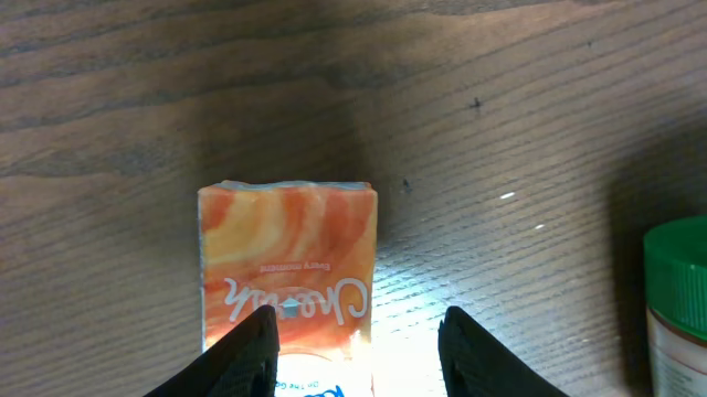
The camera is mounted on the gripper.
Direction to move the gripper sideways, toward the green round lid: right.
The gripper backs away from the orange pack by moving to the right.
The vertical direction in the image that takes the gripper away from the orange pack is down.
